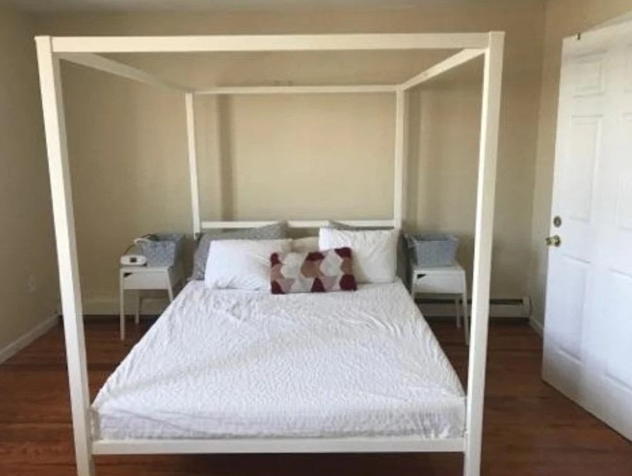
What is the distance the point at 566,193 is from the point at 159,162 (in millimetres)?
2736

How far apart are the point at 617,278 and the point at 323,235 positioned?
1.74 meters

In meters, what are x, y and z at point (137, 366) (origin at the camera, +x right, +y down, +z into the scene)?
(-0.75, 0.54, 2.27)

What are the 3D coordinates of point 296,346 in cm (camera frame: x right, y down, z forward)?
(-9, 49, 246)

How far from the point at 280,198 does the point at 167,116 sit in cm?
101

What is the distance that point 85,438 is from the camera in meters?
1.94

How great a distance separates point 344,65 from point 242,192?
1.17m

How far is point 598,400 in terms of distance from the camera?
8.74 ft

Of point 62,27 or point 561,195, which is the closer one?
point 561,195

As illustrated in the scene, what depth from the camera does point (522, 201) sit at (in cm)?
394

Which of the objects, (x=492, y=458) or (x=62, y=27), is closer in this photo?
(x=492, y=458)

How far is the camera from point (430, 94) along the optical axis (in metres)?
3.84

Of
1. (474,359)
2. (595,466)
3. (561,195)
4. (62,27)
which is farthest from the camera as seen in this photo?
(62,27)

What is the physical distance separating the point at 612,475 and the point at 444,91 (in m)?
2.60

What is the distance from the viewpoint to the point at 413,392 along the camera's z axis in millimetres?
2037

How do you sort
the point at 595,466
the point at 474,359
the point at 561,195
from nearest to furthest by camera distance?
the point at 474,359 → the point at 595,466 → the point at 561,195

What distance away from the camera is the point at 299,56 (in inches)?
149

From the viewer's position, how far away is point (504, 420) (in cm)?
270

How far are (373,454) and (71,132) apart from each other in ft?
10.1

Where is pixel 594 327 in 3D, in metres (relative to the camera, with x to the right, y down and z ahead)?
(1.38, 0.44, 2.66)

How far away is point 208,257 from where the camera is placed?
140 inches

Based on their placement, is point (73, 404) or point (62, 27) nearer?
point (73, 404)

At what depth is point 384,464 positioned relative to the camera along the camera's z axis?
2.34m
